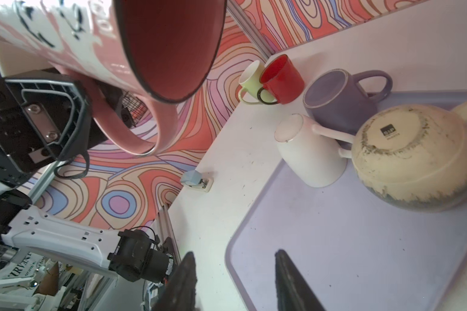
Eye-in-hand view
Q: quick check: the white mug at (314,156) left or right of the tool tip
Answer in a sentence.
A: The white mug at (314,156) is positioned to the gripper's right.
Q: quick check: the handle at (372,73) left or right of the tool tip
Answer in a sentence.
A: The handle at (372,73) is positioned to the gripper's right.
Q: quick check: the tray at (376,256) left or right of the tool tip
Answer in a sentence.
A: The tray at (376,256) is positioned to the gripper's right.
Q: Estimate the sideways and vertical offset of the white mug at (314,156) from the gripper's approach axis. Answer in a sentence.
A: The in-plane displacement from the gripper axis to the white mug at (314,156) amounts to 11.9 cm right and 5.1 cm down.
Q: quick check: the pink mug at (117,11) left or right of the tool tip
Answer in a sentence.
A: The pink mug at (117,11) is positioned to the gripper's left.
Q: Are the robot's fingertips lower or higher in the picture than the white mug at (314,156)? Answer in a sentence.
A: The robot's fingertips are lower in the picture.
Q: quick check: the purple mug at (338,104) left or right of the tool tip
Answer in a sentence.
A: The purple mug at (338,104) is positioned to the gripper's right.
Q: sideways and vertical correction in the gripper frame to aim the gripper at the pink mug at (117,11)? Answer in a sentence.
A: To line the gripper up with the pink mug at (117,11) in its own frame, it should move 3.6 cm left and 9.4 cm up.
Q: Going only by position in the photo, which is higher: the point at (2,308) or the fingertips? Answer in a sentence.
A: The fingertips are higher in the photo.
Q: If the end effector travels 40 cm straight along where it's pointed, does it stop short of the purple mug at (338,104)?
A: nope
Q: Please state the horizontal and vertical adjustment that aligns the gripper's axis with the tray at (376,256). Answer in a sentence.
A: Aligning the claw with the tray at (376,256) in the gripper's frame takes 16.6 cm right and 11.9 cm down.
